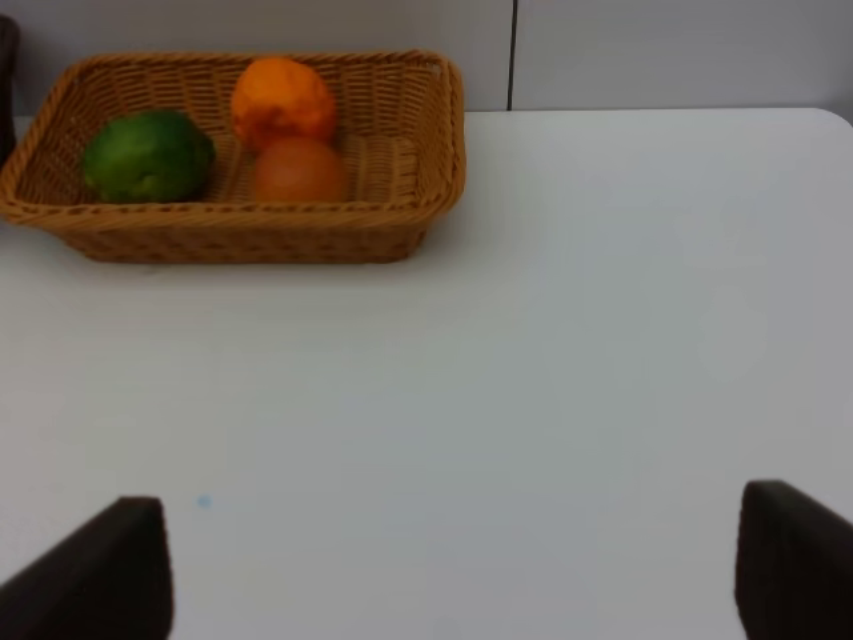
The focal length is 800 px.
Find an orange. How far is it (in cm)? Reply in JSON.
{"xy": [283, 99], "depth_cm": 56.0}
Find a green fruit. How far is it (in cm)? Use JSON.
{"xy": [152, 156], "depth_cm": 53.6}
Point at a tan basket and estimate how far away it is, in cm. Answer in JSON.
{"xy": [401, 136], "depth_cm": 64.0}
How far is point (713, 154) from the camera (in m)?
0.632
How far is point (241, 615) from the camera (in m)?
0.387
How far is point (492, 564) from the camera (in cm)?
40.1
